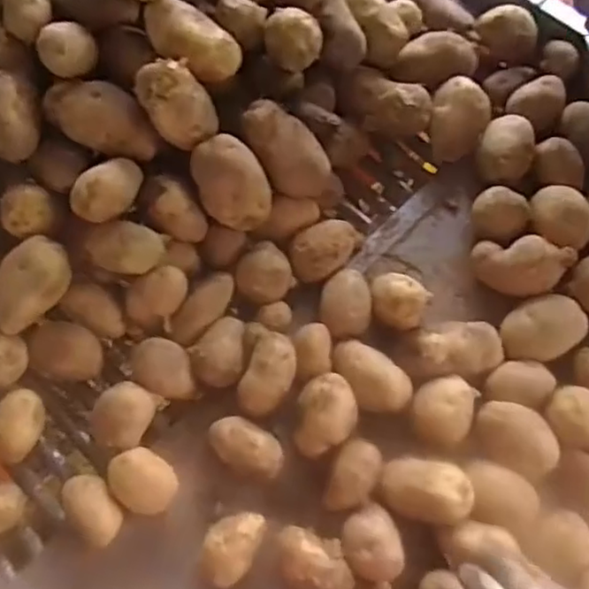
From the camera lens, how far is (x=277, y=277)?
65.7 cm

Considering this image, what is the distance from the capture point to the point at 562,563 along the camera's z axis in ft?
1.790

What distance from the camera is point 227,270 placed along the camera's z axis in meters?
0.671

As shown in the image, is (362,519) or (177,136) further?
(177,136)

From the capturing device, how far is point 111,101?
0.628 m

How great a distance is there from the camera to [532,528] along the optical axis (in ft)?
1.839

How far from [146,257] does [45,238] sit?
0.102m

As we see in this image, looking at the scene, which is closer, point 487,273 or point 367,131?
point 487,273

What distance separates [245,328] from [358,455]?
16.2 cm

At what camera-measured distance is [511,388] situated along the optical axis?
2.069ft

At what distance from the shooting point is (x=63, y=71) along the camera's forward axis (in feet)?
2.044

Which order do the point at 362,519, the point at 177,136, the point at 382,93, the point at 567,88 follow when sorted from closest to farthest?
1. the point at 362,519
2. the point at 177,136
3. the point at 382,93
4. the point at 567,88

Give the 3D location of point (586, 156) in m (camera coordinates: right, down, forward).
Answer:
(0.331, -0.157, 0.752)

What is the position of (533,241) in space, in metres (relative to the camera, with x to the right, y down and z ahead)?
(0.238, -0.052, 0.658)

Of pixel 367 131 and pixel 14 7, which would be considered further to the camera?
pixel 367 131

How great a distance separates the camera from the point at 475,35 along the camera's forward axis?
31.63 inches

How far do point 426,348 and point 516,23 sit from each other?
17.01 inches

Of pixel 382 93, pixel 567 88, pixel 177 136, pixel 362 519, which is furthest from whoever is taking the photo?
pixel 567 88

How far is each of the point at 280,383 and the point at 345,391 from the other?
61 mm

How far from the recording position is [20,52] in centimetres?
65.5

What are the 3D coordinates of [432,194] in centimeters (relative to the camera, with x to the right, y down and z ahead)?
(15.7, -11.4, 75.0)

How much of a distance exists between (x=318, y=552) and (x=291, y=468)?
0.085m

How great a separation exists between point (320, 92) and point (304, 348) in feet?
0.975
